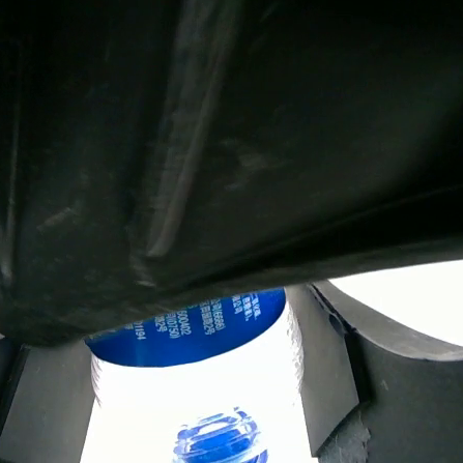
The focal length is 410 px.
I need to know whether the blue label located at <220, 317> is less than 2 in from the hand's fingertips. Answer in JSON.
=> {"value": false}
